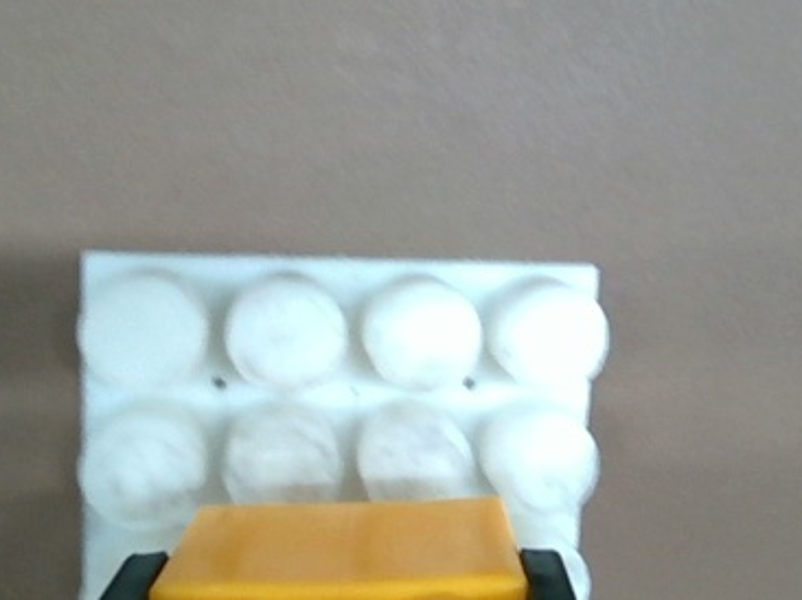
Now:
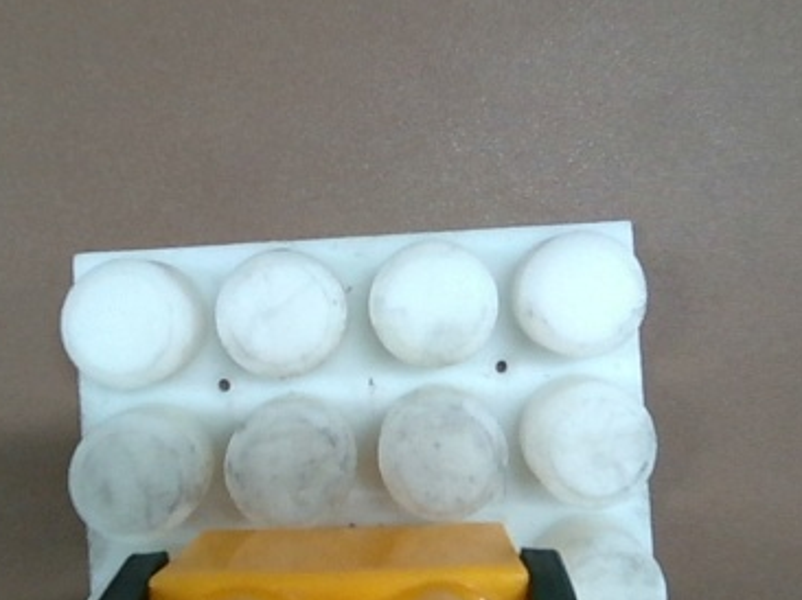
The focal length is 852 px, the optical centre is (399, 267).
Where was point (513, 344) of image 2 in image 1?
[485, 369]
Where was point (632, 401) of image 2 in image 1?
[581, 429]
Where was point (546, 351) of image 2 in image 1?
[513, 379]
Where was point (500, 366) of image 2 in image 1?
[470, 384]
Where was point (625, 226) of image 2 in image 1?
[593, 272]
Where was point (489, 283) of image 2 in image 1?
[474, 323]
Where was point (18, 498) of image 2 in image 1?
[16, 475]
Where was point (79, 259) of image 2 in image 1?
[90, 257]
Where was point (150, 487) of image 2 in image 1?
[156, 483]
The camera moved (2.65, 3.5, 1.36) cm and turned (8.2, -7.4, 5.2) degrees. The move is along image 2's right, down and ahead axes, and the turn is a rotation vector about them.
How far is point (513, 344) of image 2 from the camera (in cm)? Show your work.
In image 1: (485, 369)
Lens distortion: small
Without the rotation = (485, 369) rotated by (-8.2, 7.4, -5.2) degrees = (617, 486)
Shift in y = 486 - 344 = 142 px
Pixels from centre = 486 - 267 = 219 px
Depth = (focal length * move down - pixels from centre * move ahead) / shift = (852 * 3.5 - 219 * 1.36) / 142 = (2982 - 297.84) / 142 = 2684.16 / 142 = 18.9 cm
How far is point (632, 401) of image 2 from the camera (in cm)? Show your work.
In image 1: (581, 429)
Lens distortion: small
Without the rotation = (581, 429) rotated by (-8.2, 7.4, -5.2) degrees = (731, 545)
Shift in y = 545 - 401 = 144 px
Pixels from centre = 545 - 267 = 278 px
Depth = (focal length * move down - pixels from centre * move ahead) / shift = (852 * 3.5 - 278 * 1.36) / 144 = (2982 - 378.08) / 144 = 2603.92 / 144 = 18.1 cm
